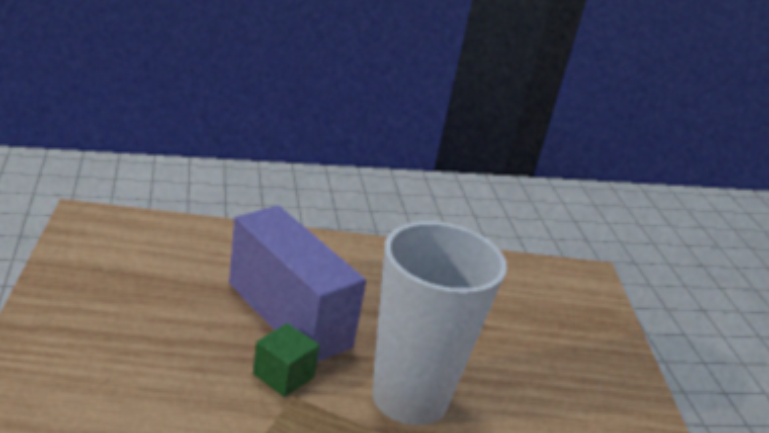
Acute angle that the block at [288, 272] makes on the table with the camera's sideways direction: 50 degrees
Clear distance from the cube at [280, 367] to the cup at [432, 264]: 4 cm
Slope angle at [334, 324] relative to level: 90 degrees
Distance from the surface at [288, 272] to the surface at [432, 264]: 10 cm
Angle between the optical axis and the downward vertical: 59 degrees
